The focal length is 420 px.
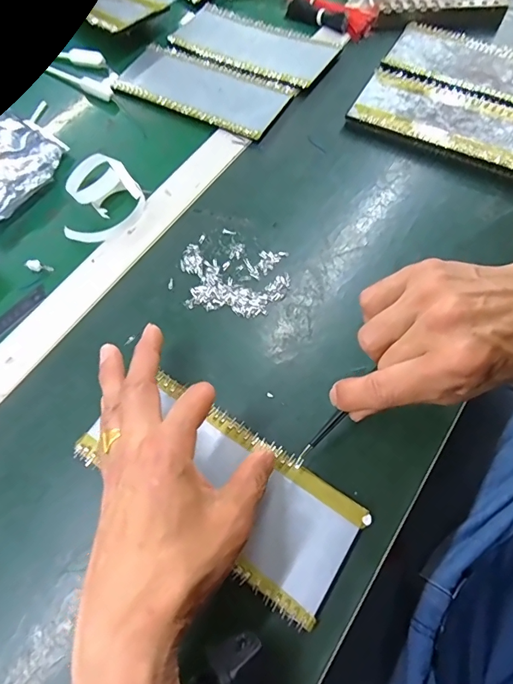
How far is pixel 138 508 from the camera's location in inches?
8.10

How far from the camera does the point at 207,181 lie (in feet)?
1.383

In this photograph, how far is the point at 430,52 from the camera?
471 mm

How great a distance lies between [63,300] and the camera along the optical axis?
0.368 metres

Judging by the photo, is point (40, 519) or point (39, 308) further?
point (39, 308)

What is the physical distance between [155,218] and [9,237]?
14.7 cm

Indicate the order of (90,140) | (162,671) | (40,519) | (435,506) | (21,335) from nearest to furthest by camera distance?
(162,671), (40,519), (21,335), (90,140), (435,506)

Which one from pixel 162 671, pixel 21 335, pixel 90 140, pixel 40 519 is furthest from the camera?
pixel 90 140

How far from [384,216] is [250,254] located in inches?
5.20

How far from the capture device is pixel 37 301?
1.228ft

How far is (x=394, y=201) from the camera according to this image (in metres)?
0.399

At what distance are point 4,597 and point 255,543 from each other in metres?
0.168

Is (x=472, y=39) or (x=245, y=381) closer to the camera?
(x=245, y=381)

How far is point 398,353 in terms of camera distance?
238 mm

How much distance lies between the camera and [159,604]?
0.185 m

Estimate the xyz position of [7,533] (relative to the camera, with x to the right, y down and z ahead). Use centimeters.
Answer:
(-17.3, 13.3, 29.1)

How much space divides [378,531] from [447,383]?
0.439 ft

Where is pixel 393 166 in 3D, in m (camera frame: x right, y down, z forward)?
(0.138, -0.176, 0.419)

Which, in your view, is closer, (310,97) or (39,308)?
(39,308)

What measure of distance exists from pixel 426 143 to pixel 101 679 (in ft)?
1.545

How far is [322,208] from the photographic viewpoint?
0.397 meters

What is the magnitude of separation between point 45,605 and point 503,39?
722 mm

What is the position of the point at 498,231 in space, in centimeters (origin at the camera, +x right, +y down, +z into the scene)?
(22.1, -10.0, 38.0)
